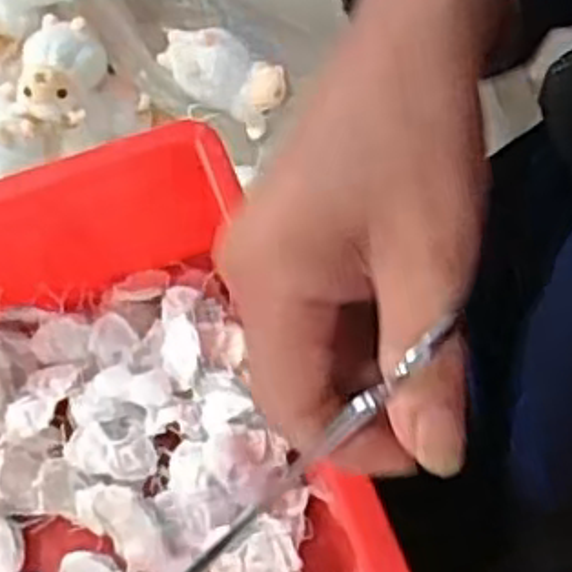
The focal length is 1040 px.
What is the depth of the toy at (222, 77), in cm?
97.1
